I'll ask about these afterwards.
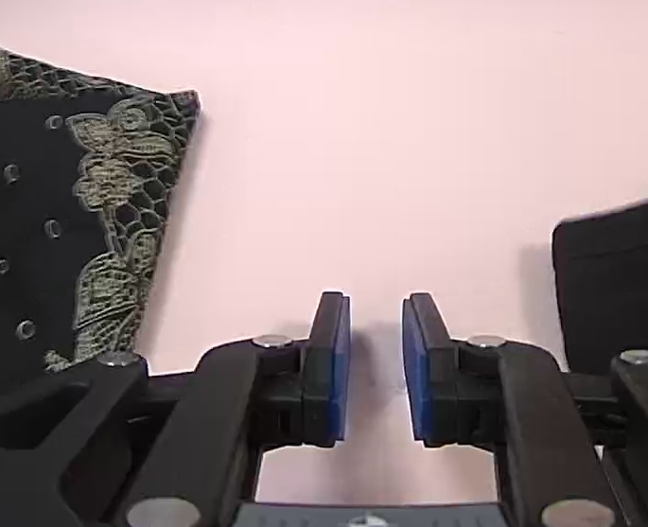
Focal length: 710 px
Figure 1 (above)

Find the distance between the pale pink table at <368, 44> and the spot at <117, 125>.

10.1 cm

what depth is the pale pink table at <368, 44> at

26.3 cm

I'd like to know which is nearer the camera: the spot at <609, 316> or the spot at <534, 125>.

the spot at <609, 316>

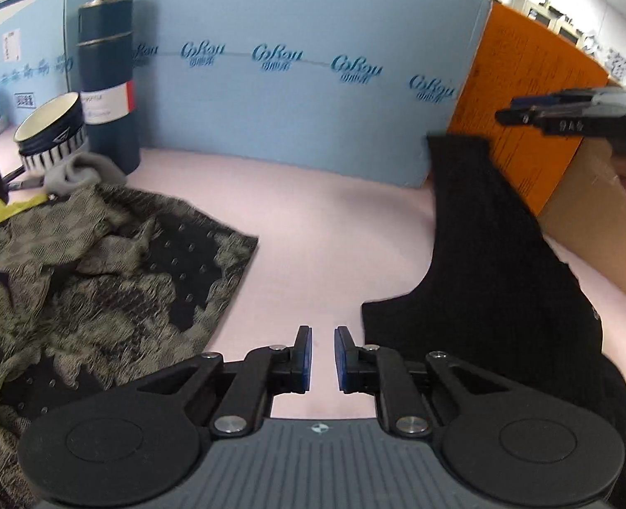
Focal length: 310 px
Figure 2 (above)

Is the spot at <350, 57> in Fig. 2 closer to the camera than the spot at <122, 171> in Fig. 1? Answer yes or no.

no

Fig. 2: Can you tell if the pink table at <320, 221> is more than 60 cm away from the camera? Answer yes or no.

no

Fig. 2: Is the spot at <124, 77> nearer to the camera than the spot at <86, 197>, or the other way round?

the spot at <86, 197>

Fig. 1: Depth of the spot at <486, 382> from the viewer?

10.6 cm

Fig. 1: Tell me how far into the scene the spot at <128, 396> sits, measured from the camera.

9.2 cm

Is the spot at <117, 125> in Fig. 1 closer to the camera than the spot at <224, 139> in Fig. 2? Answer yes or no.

yes

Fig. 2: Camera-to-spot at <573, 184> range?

33.6 cm

